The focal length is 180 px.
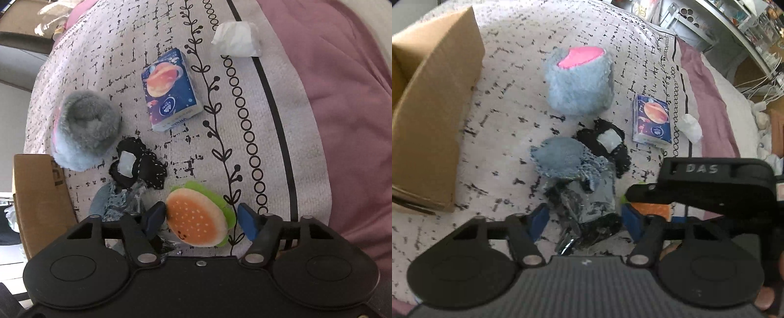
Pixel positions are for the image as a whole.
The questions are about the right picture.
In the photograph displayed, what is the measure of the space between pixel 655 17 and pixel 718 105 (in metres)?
0.686

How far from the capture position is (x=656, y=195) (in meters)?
0.129

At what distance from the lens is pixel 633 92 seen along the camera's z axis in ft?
0.858

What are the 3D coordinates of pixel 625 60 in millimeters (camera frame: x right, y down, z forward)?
(71, -184, 285)

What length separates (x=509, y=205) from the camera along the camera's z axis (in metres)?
0.148

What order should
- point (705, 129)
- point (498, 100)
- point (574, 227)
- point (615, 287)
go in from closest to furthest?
point (615, 287), point (574, 227), point (498, 100), point (705, 129)

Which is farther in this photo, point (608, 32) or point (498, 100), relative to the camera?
point (608, 32)

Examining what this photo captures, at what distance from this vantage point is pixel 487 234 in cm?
7.2

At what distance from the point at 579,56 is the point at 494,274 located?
0.576ft

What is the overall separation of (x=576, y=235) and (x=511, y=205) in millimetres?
63

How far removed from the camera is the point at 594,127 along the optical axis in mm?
202

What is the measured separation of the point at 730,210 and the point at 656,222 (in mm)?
54

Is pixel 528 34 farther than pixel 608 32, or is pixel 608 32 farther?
pixel 608 32

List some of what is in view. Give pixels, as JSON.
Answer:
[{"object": "cardboard box", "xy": [428, 110]}]

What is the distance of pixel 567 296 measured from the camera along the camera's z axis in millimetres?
42

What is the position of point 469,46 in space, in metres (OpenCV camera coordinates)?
(-0.120, -0.120, 0.130)

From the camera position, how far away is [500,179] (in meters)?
0.154

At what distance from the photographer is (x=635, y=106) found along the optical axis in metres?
0.233
